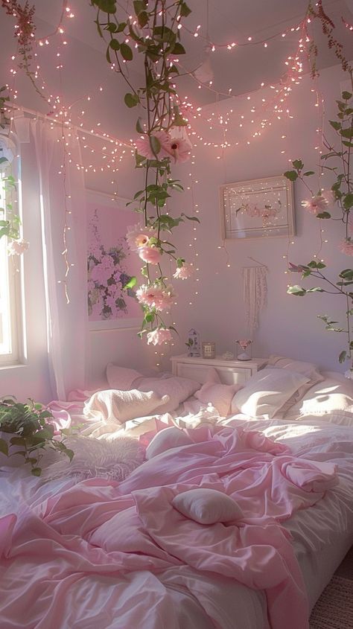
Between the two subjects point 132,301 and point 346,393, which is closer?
point 346,393

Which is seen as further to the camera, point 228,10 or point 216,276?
point 216,276

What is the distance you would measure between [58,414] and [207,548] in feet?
5.41

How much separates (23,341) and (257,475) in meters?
1.80

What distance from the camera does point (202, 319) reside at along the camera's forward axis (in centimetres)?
404

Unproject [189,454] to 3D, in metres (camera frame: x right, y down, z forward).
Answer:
(0.05, 0.53, 1.88)

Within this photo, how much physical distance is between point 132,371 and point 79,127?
1.72 meters

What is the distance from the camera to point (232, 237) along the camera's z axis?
3822 mm

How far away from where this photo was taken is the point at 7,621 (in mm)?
1019

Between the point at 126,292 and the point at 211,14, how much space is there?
6.35 ft

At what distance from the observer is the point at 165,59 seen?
0.92 meters

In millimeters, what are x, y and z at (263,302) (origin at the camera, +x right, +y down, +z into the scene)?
(650, -89, 3697)

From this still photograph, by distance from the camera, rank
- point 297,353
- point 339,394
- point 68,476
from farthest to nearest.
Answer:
point 297,353, point 339,394, point 68,476

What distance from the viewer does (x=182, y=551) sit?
1.24 m

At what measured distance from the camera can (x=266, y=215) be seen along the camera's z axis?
3629mm

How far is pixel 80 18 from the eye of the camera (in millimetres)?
3146

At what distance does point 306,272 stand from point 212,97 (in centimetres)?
217

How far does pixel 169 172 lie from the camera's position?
38.9 inches

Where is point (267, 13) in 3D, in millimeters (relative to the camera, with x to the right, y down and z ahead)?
(558, -1841, 3021)

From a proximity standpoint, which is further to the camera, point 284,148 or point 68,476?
point 284,148

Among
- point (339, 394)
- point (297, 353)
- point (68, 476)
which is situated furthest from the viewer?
point (297, 353)

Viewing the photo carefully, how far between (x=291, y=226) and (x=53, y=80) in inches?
74.0

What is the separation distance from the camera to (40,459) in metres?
1.95
